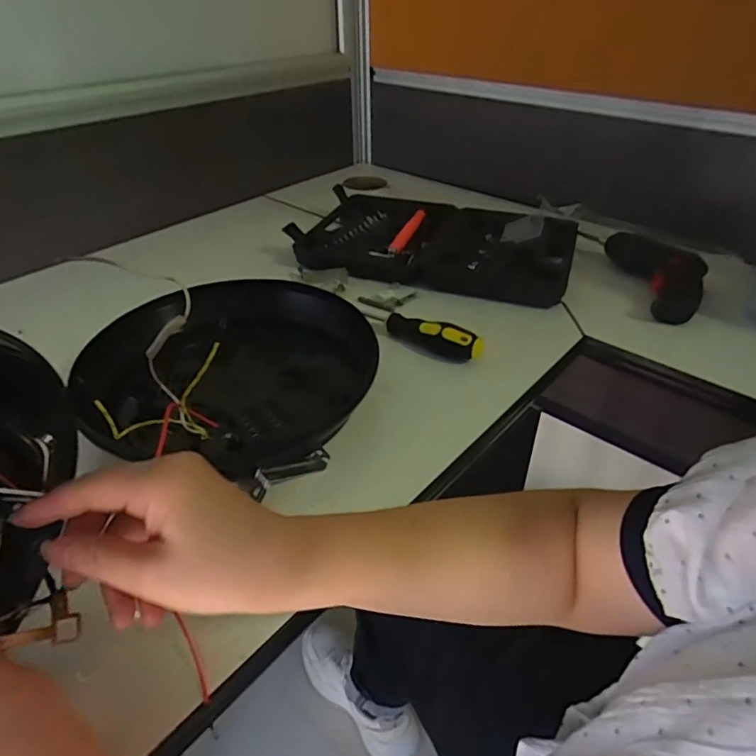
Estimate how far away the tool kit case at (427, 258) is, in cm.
68.1
